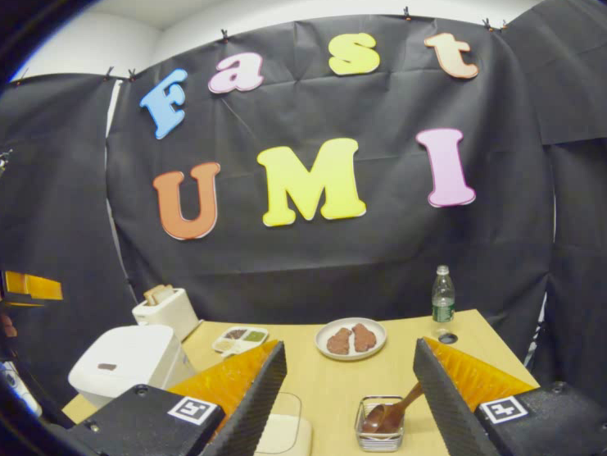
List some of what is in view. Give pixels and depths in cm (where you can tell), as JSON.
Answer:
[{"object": "bottle", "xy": [442, 294], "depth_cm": 58.0}, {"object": "clear holder", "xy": [380, 425]}]

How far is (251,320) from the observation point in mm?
957

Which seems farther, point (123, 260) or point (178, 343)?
point (123, 260)

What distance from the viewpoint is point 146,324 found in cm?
66.9

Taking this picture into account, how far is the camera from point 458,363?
95 millimetres

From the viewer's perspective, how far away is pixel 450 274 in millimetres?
812

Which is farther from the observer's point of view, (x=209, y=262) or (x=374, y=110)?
(x=209, y=262)

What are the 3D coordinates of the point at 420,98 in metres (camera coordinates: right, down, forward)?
(0.414, -0.565, 0.815)

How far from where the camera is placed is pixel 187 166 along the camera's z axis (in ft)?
3.077

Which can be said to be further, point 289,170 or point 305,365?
point 289,170

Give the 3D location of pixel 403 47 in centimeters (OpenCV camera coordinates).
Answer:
(37.3, -89.1, 81.3)

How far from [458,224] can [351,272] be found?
423 mm

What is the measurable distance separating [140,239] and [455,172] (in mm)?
1236

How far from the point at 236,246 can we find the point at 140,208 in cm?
45.9

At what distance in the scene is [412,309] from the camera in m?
0.846

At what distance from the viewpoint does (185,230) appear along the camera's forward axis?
956mm

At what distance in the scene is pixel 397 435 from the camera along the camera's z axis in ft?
0.807

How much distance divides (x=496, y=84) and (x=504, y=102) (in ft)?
0.319
